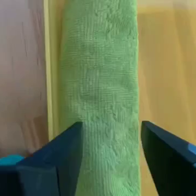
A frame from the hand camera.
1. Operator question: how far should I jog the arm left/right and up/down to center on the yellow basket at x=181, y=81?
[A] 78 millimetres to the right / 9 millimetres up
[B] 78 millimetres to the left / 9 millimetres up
[A] 78 millimetres to the right / 9 millimetres up
